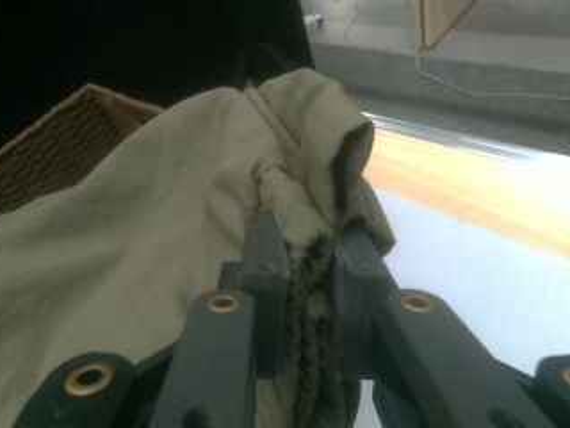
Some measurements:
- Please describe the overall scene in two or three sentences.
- A dark two-fingered gripper is holding an olive-green piece of fabric by a bunched, gathered section. A brown woven basket is partly visible behind the fabric on the left, and a bright white surface with a wood-coloured strip lies on the right. In the background, a pale cord runs across a grey surface.
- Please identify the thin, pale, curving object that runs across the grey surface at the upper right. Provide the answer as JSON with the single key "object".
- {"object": "cord"}
- For this image, is the surface at (x=104, y=18) less than 160 centimeters away from the camera? Answer yes or no.
- yes
- From the viewpoint of this shot, is the bunched elastic waistband near (x=307, y=268) under 20 centimeters away? Answer yes or no.
- yes
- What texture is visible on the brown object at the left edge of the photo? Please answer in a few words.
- A woven, wicker-like texture
- Give me the depth of the surface at (x=182, y=156). (Unit: cm)
- 16.0 centimeters
